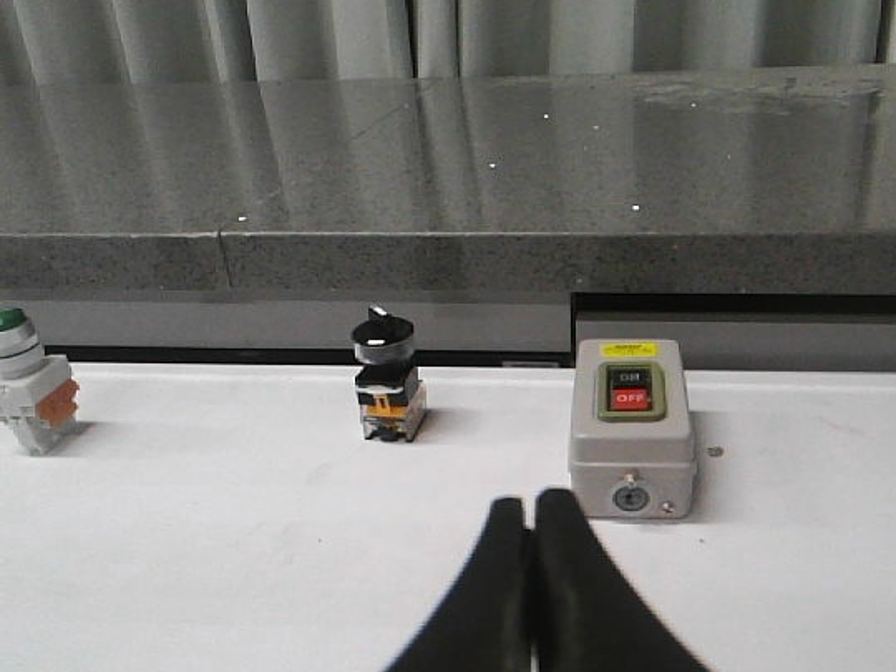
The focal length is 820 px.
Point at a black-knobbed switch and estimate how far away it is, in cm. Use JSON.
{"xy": [389, 385], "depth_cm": 45.1}
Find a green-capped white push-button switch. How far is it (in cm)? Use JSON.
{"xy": [29, 379], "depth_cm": 45.2}
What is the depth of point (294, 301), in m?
0.541
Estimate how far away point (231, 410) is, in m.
0.512
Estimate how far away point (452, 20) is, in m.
1.046
